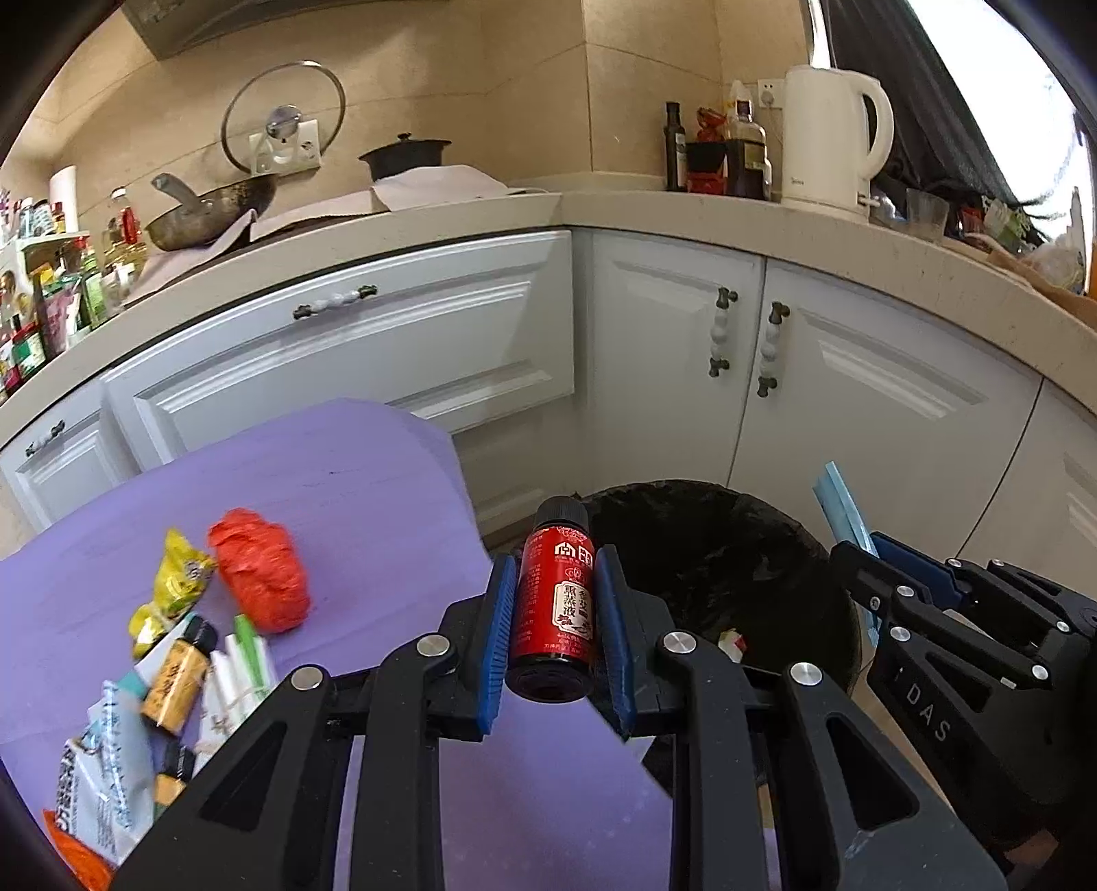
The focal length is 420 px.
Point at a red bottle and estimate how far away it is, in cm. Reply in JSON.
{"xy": [554, 607], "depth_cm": 9.9}
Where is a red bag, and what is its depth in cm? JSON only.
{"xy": [257, 558], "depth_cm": 15.5}
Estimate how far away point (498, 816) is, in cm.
10.5
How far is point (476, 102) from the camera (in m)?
0.86
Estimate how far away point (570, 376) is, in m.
0.78
